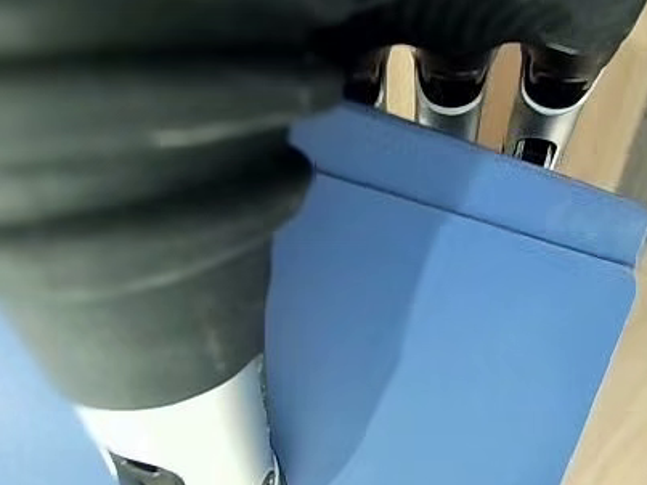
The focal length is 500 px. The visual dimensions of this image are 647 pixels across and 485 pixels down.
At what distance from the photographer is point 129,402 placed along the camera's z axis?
0.061m

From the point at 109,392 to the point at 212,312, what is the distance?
1.5 centimetres

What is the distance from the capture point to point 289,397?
0.344ft

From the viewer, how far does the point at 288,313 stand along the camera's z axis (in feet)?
0.311

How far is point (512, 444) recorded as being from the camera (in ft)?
0.375

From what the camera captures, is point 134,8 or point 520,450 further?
point 520,450

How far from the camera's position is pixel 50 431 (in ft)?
0.266

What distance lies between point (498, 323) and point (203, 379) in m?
0.069

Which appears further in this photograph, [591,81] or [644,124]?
[644,124]

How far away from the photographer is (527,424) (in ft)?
0.373

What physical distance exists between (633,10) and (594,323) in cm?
6.5

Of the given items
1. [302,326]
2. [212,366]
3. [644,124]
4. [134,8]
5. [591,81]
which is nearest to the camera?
[134,8]

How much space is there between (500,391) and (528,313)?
2.0 cm

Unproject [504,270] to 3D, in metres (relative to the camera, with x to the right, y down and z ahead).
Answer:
(0.038, 0.006, 0.105)

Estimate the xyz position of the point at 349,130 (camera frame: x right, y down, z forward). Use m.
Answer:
(0.005, -0.020, 0.095)

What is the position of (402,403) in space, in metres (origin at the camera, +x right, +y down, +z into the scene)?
(0.018, 0.038, 0.114)

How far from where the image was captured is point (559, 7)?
0.091 m

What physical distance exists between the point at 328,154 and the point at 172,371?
0.161 feet

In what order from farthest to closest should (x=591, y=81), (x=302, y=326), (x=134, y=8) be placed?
(x=591, y=81)
(x=302, y=326)
(x=134, y=8)

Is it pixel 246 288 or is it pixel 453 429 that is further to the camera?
pixel 453 429

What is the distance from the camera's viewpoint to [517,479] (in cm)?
11.9

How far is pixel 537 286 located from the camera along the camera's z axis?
0.346 feet

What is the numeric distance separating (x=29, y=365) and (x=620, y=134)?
2.595ft
